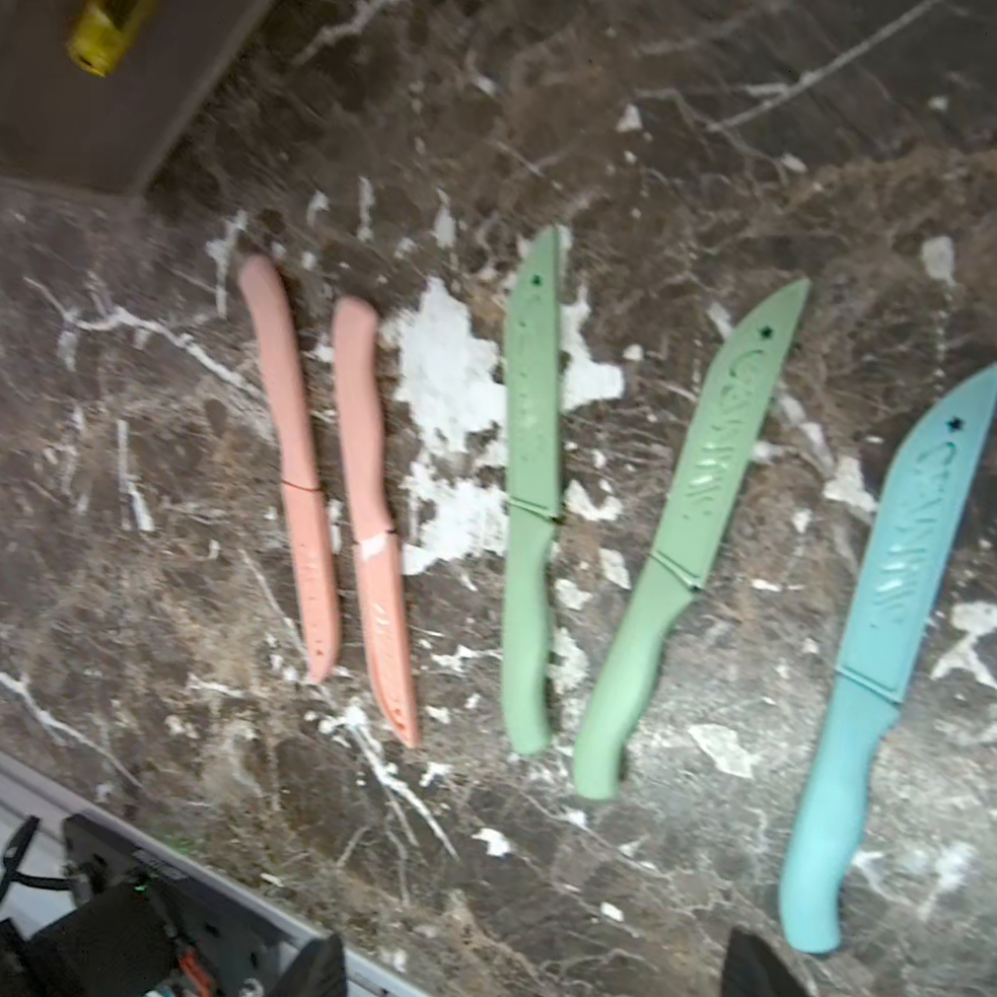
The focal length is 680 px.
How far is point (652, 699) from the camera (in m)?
0.240
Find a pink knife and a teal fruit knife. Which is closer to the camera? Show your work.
Pink knife: at (262, 287), depth ≈ 27.7 cm
Teal fruit knife: at (931, 477), depth ≈ 18.1 cm
Compare the depths: 18.1 < 27.7
Closer to the camera: teal fruit knife
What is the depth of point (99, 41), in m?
0.219
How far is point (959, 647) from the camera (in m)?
0.191
